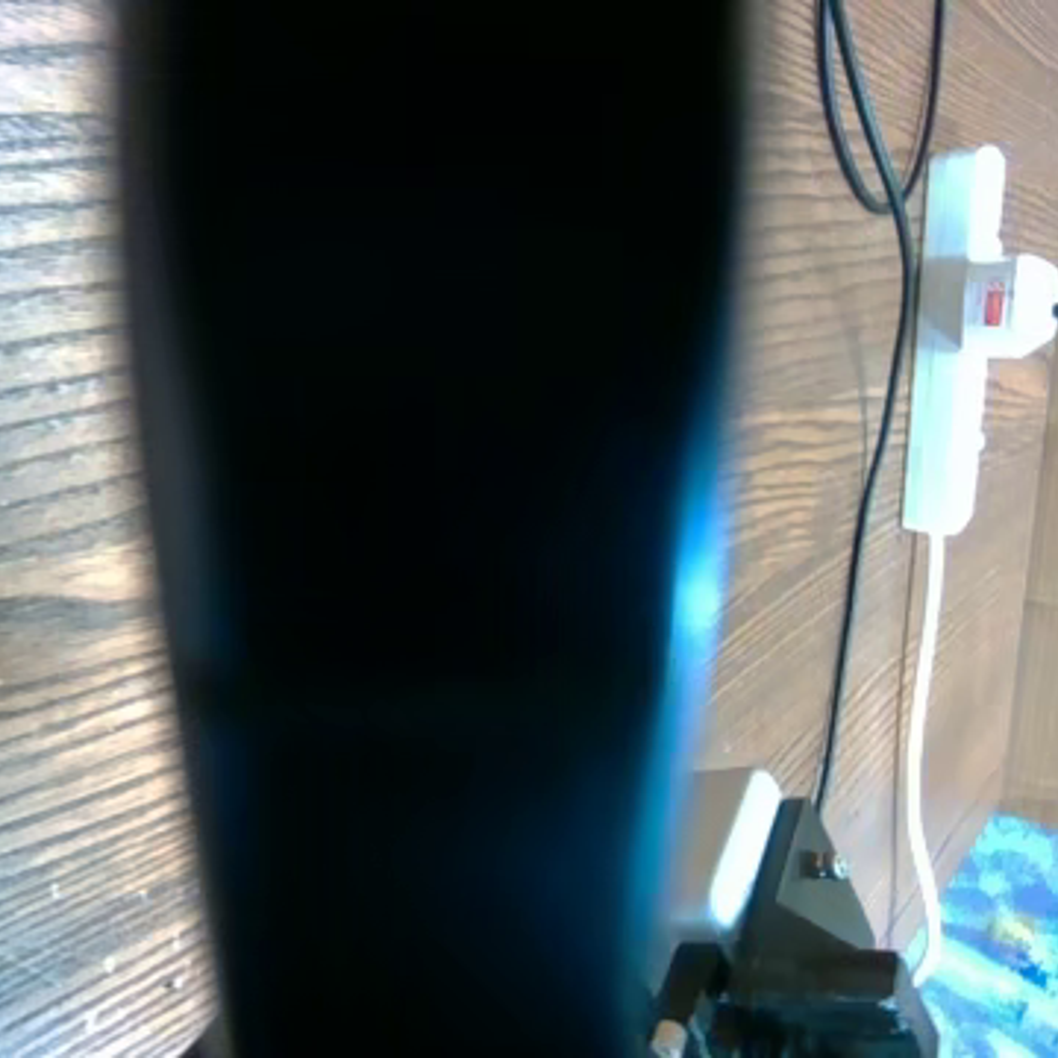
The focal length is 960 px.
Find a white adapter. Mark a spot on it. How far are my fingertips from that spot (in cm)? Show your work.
Where the fingertips would meet: at (428, 868), depth ~ 9.5 cm
White adapter: at (985, 292), depth ~ 47.9 cm
Ahead = object depth - fingertip depth = 47.9 - 9.5 = 38.4 cm
Right of the fingertips ~ 27.8 cm
Down from the fingertips ~ -15.4 cm
Distance = sqrt(ahead**2 + right**2 + down**2) = sqrt(38.4**2 + 27.8**2 + (-15.4)**2) = 49.8 cm
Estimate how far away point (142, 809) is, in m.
0.192
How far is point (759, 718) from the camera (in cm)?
42.2
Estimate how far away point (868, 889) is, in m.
0.591
